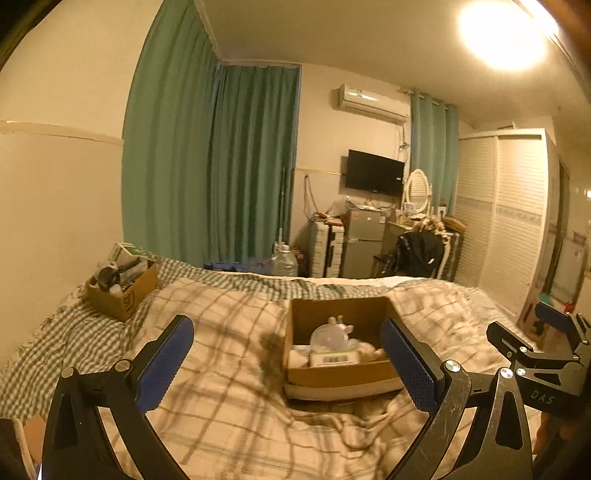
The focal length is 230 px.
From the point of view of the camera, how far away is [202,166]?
202.0 cm

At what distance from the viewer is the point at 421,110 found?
213.1cm

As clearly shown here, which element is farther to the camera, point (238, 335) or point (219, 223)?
point (219, 223)

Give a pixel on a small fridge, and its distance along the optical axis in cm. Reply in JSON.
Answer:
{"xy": [363, 243], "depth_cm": 218.6}

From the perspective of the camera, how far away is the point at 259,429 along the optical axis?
21.6 cm

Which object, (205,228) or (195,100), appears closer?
(195,100)

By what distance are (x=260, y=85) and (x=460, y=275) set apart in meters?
3.348

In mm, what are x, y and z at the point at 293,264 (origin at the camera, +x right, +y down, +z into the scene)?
(60, 102, 1950)

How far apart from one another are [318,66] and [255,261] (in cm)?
244.3

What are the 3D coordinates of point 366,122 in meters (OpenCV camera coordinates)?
(0.921, -1.510, 2.210)

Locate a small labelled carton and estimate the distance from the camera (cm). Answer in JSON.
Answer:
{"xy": [334, 358], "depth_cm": 30.7}

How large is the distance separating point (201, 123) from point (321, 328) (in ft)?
6.837

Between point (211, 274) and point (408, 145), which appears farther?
point (408, 145)

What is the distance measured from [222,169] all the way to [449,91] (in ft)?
9.757

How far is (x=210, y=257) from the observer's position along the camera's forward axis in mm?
2471

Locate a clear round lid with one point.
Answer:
(326, 336)

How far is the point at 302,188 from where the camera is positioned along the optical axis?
2402 millimetres

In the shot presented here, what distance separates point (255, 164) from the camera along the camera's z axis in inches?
91.95

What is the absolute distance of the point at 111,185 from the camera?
0.671 meters

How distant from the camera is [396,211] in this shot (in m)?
2.326
